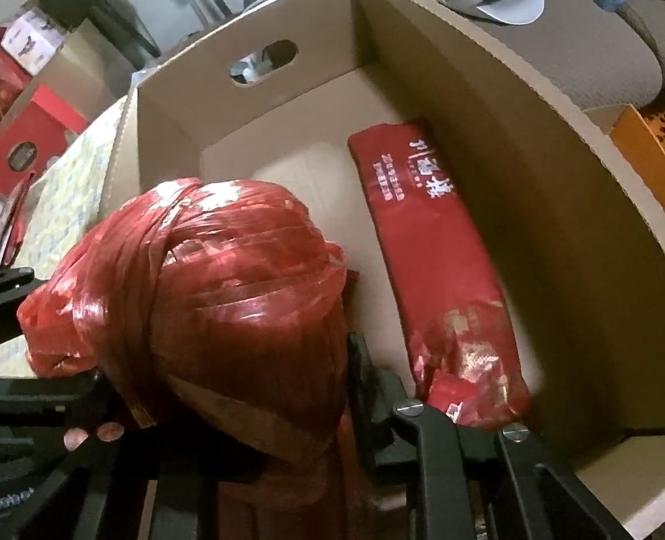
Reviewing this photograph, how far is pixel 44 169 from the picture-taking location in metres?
0.639

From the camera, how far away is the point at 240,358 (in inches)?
2.82

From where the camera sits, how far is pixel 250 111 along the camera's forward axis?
0.325 m

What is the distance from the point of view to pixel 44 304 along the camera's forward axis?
0.078 metres

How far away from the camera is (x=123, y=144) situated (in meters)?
0.212

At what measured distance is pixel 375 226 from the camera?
0.233 meters

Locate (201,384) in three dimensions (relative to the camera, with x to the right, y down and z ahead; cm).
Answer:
(-2.9, 2.6, 7.1)

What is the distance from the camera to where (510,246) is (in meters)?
0.194

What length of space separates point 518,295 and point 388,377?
127 millimetres

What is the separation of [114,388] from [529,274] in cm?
20.7

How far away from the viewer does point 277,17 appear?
24.6cm

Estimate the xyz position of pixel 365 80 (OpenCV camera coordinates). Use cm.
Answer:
(3.4, -18.2, 30.3)

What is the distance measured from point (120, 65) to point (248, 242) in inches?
40.37

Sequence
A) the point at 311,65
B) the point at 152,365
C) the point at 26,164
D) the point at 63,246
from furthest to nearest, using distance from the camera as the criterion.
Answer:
the point at 26,164, the point at 311,65, the point at 63,246, the point at 152,365

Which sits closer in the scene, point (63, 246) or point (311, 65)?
point (63, 246)

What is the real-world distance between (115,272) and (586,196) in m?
0.157

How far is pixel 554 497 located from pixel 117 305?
106 mm

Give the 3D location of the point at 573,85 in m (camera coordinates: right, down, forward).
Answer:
(0.358, -0.258, 0.368)

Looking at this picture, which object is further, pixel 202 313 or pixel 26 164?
pixel 26 164

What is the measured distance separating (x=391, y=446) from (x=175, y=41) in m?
1.260

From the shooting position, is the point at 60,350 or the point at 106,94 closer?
the point at 60,350

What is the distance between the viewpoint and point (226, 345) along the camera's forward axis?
7.0cm

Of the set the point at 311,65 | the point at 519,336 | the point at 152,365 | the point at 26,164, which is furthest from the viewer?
the point at 26,164
